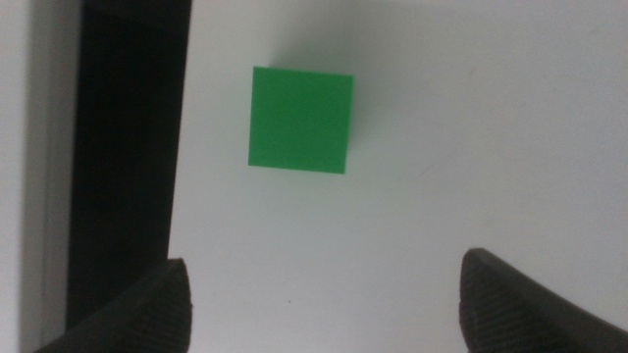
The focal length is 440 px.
lateral delta fingertips to the green cube
Report lengths in millimeters. Answer: left by 10 millimeters
With 60 millimeters more along my pointing direction, would I still be short of the green cube? Answer: yes
